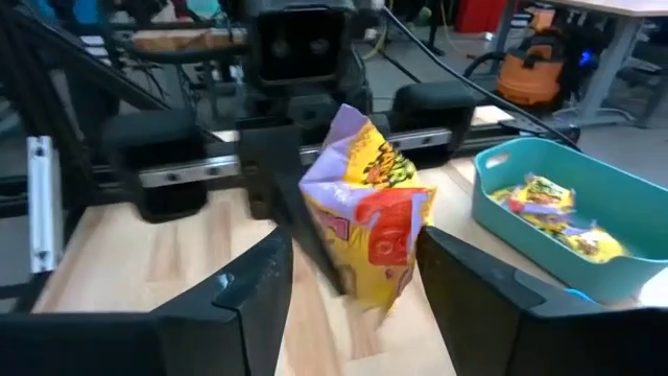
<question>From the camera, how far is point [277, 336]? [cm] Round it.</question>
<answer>It's about 8 centimeters away.</answer>
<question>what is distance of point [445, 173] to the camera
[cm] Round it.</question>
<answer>52 centimeters or so.</answer>
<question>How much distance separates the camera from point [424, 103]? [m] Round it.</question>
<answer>About 0.18 meters.</answer>
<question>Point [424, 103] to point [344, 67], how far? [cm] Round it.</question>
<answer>Approximately 5 centimeters.</answer>
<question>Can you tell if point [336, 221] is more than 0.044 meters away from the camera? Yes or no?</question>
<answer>Yes.</answer>
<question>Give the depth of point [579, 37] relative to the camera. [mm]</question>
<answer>2523 millimeters or so.</answer>
